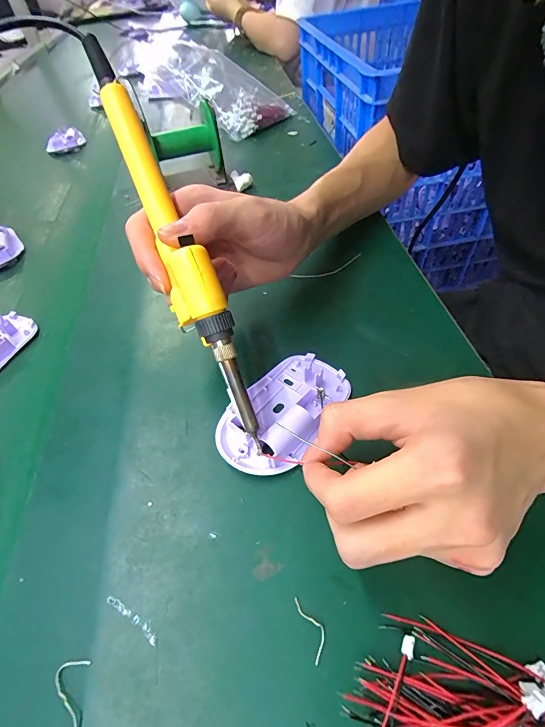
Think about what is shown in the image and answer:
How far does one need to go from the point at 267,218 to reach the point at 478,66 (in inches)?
8.27

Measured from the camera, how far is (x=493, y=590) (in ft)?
0.575

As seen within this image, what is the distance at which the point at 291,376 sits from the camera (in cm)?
26.1

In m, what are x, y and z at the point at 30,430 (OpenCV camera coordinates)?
(-0.165, 0.045, 0.252)

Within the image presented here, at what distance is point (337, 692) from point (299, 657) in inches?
0.75

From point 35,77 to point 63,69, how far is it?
0.214m

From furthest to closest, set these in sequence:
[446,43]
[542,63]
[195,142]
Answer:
[195,142]
[446,43]
[542,63]

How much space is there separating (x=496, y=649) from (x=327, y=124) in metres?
0.794

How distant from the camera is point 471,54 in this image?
270 mm

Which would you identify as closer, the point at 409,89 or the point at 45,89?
the point at 409,89

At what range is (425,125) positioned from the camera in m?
0.331

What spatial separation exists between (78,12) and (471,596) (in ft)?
6.994

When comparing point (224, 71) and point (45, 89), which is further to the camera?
point (45, 89)

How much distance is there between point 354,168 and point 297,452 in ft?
0.853

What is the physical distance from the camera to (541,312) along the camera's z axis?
30.3cm

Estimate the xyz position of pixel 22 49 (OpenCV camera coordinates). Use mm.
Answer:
(-779, -978, 1149)

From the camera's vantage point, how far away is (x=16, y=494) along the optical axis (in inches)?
8.69

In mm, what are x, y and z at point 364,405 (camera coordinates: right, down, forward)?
(47, 22, 189)

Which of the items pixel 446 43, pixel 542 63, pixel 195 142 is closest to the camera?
pixel 542 63

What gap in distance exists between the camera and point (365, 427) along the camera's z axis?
0.187 meters

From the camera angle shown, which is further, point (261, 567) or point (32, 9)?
point (32, 9)

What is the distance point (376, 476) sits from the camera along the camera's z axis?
14.5 centimetres

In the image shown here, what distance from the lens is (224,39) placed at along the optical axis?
122.8cm
